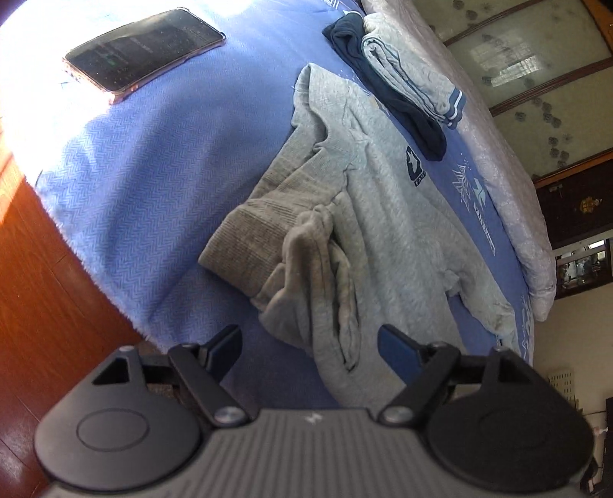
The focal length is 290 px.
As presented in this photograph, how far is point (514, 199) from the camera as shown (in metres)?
0.846

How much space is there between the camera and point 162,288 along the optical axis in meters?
0.143

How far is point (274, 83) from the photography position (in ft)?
0.858

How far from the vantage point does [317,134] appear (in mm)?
262

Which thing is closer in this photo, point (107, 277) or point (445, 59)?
point (107, 277)

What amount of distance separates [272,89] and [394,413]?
297mm

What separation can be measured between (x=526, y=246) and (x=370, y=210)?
3.380 ft

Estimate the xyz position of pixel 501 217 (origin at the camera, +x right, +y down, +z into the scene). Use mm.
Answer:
(688, -173, 878)

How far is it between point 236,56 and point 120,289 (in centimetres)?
25.5

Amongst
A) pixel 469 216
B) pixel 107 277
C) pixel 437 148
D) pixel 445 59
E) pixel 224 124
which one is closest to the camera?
pixel 107 277

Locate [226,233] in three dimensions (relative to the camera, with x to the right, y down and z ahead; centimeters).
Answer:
(-5.0, -1.8, 16.0)

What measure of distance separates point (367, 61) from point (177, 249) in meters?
0.442

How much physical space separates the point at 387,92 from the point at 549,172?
91.32 inches

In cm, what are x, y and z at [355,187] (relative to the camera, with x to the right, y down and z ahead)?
(3.8, -6.8, 24.9)

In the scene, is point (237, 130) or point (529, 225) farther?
point (529, 225)

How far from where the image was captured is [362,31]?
40.1 centimetres

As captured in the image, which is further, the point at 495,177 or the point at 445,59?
the point at 445,59

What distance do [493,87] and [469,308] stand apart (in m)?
2.146

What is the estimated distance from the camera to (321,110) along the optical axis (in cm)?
25.9

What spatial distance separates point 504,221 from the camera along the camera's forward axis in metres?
0.881

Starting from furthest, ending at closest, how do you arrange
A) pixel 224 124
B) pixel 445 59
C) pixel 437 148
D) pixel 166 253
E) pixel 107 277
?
pixel 445 59 → pixel 437 148 → pixel 224 124 → pixel 166 253 → pixel 107 277

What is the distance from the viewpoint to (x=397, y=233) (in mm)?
240

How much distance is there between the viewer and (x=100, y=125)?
132mm
